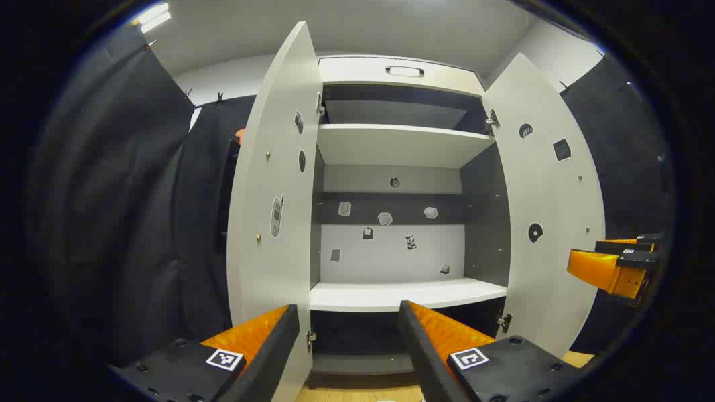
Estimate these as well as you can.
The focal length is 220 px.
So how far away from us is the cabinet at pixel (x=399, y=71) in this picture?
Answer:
~21.2 inches
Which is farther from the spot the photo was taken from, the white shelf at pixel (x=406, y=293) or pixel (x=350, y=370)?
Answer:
the white shelf at pixel (x=406, y=293)
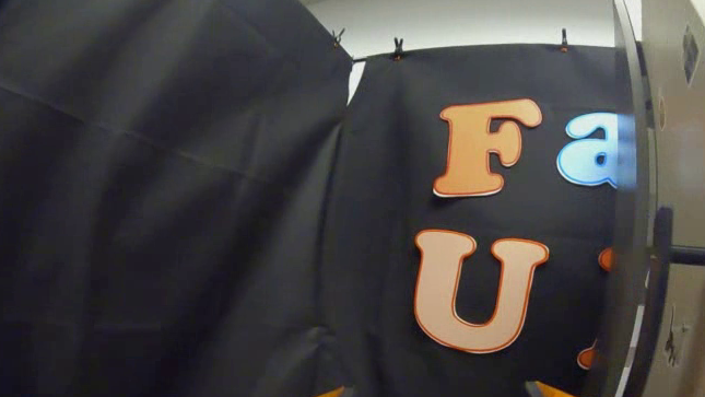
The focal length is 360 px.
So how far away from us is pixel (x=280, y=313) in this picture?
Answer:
~30.6 inches
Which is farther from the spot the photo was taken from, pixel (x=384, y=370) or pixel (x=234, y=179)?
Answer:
pixel (x=384, y=370)
